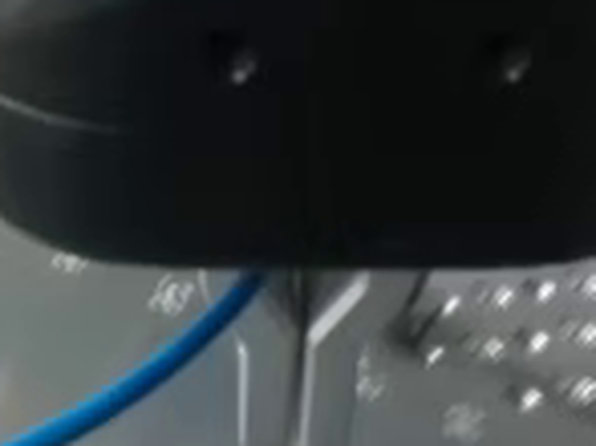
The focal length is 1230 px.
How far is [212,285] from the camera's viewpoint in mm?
234

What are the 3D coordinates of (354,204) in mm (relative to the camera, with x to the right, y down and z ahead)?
(4, -1, 89)

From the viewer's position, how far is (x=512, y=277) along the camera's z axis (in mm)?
276

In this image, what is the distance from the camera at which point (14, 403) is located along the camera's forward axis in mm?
195

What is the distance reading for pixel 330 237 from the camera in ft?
0.299

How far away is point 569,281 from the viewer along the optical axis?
0.284 metres

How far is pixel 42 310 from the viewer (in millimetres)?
216

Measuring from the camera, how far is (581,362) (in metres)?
0.260

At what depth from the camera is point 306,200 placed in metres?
0.089

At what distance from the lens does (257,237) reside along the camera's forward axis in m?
0.091

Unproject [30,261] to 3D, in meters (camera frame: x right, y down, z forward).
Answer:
(-0.049, 0.007, 0.226)
